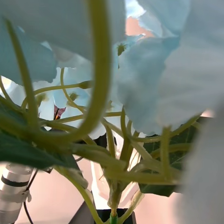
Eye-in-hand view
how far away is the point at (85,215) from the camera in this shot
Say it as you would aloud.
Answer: two hundred forty-four centimetres
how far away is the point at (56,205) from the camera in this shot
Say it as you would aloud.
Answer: two hundred fifty-seven centimetres
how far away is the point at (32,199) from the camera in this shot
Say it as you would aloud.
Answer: two hundred forty-five centimetres
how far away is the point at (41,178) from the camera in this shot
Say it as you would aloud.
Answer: two hundred forty-one centimetres
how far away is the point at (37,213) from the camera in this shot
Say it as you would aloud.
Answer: two hundred fifty-one centimetres
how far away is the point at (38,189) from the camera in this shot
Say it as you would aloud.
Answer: two hundred forty-four centimetres
